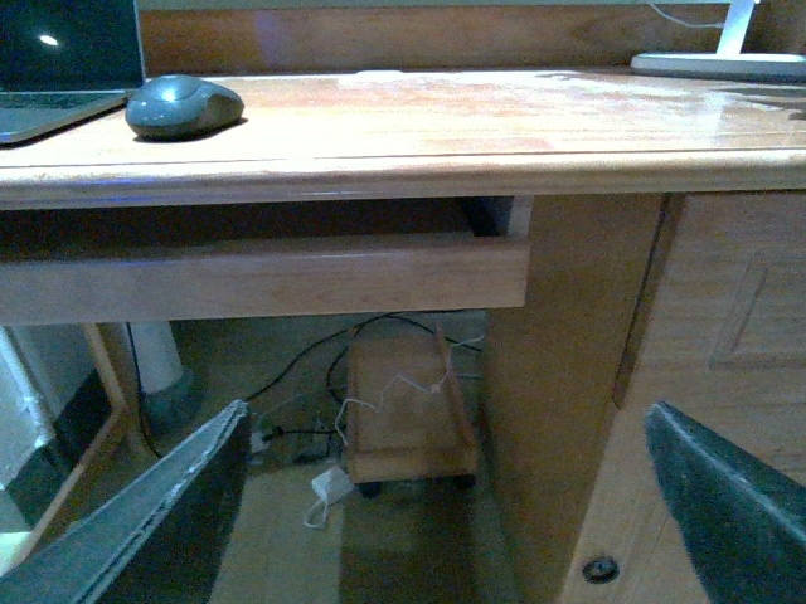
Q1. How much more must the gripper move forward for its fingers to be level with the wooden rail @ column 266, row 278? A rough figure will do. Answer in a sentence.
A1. In the gripper's forward direction, the gap from the tips to the wooden rail @ column 266, row 278 measures 22cm.

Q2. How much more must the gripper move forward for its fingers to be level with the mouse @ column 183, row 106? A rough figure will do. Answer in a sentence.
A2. In the gripper's forward direction, the gap from the tips to the mouse @ column 183, row 106 measures 28cm.

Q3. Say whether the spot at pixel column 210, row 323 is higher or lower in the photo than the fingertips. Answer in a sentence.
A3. The spot at pixel column 210, row 323 is higher in the photo.

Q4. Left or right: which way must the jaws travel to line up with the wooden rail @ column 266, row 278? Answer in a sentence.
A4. Aligning the TCP with the wooden rail @ column 266, row 278 requires a shift to the left.

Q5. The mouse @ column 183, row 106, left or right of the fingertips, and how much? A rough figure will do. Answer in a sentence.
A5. The lateral offset of the mouse @ column 183, row 106 from the gripper fingertips is 16cm to the left.

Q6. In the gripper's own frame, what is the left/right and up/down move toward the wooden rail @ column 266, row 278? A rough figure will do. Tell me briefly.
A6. You'd move 10cm to the left and 8cm down.

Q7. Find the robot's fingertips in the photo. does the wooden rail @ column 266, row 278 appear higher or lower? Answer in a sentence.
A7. The wooden rail @ column 266, row 278 is higher in the photo.

